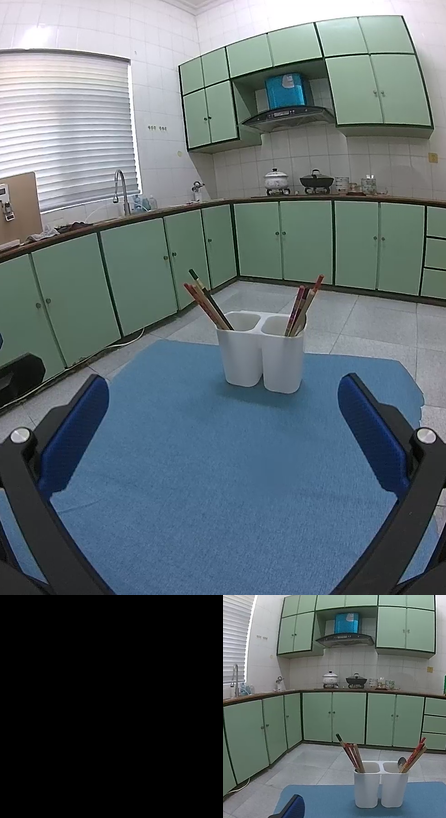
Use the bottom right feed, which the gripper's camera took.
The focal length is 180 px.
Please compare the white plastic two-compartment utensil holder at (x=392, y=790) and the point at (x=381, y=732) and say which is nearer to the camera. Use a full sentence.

Looking at the white plastic two-compartment utensil holder at (x=392, y=790) and the point at (x=381, y=732), what sits nearer the lens is the white plastic two-compartment utensil holder at (x=392, y=790).

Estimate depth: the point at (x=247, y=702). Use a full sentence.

Seen from the camera, the point at (x=247, y=702) lies at a depth of 149 centimeters.

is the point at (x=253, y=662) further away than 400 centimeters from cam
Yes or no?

No.

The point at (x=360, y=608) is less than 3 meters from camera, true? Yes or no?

Yes.

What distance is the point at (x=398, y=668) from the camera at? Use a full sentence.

In camera coordinates, the point at (x=398, y=668) has a depth of 252 centimeters.

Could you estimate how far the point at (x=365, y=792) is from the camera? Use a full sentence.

Along the camera's viewing axis, the point at (x=365, y=792) is 42 centimeters out.

